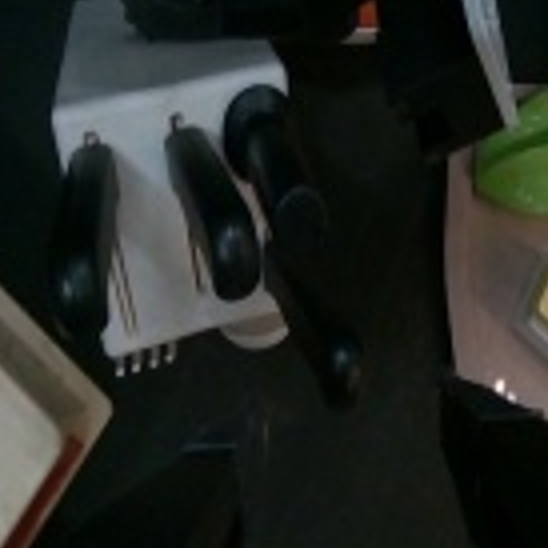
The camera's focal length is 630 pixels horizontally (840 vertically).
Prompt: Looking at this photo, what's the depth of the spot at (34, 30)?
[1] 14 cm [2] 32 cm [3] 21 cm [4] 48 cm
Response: 2

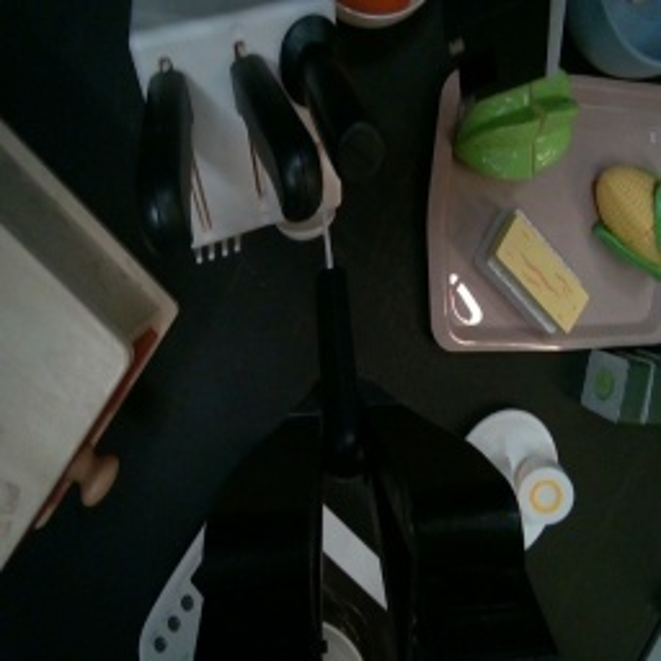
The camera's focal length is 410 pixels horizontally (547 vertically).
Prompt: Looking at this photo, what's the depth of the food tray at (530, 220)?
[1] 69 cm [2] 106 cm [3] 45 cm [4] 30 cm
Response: 4

